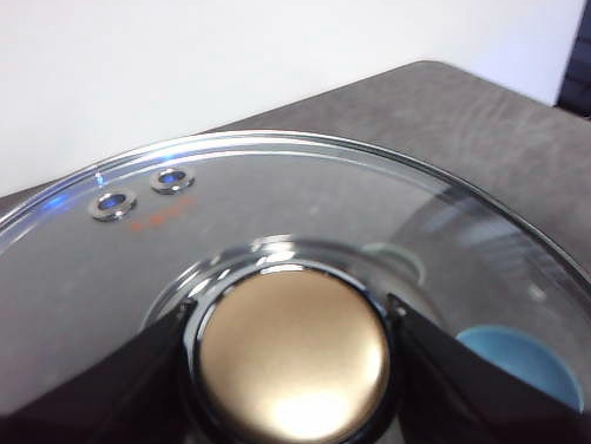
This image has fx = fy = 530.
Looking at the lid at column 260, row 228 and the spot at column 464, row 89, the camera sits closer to the lid at column 260, row 228.
